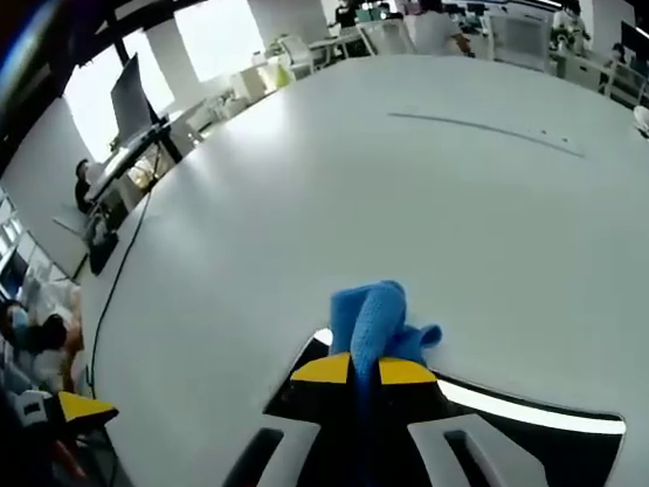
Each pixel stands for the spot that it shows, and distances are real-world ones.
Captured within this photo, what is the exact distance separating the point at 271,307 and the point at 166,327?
0.403 ft

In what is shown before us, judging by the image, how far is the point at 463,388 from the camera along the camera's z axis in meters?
0.098

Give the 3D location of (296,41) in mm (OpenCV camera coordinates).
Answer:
(-479, -2728, 2509)

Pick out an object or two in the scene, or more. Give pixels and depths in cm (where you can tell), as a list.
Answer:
- mirror (559,433)
- blue cloth (372,322): 10.6 cm

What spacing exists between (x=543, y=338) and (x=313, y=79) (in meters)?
0.816

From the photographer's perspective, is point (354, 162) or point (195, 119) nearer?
point (354, 162)

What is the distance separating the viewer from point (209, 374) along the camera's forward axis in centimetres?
15.2

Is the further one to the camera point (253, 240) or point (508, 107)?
point (508, 107)

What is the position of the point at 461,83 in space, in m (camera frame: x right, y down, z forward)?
(0.267, -0.330, 0.367)

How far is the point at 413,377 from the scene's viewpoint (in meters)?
0.079

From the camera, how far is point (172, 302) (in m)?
0.212

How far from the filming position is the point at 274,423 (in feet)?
0.187

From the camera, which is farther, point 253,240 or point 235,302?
point 253,240

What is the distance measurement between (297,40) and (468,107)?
133.81 inches

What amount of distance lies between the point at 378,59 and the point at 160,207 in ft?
2.671

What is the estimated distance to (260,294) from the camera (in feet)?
0.606

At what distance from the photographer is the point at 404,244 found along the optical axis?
173mm

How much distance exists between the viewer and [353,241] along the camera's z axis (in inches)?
7.44
